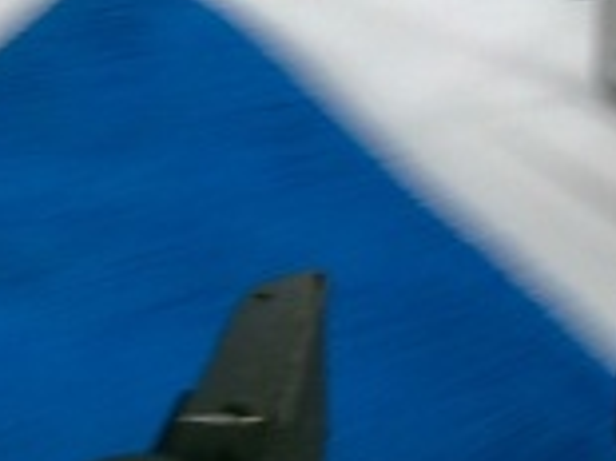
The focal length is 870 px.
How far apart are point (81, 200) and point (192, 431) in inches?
5.04

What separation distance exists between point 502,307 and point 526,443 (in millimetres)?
28

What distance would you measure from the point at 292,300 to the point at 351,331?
6.8 centimetres

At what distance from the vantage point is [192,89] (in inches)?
8.29

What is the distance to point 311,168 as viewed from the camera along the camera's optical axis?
191 millimetres

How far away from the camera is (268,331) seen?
0.296ft

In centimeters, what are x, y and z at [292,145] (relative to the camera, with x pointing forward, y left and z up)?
(19.5, 0.3, 1.9)

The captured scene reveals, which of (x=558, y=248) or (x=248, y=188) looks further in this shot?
(x=248, y=188)

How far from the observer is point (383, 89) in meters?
0.206

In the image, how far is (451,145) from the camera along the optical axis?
0.191 metres

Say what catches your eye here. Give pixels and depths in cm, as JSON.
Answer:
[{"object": "cloth", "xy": [57, 343], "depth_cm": 17.3}]

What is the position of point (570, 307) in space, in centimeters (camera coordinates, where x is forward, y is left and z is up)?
(16.0, -5.0, -1.5)

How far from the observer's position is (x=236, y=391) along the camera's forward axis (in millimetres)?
79

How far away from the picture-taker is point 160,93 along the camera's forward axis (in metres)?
0.212

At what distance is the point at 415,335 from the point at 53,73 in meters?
0.117

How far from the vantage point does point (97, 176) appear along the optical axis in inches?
7.82

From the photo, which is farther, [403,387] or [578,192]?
[578,192]

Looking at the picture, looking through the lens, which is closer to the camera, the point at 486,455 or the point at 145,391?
the point at 486,455
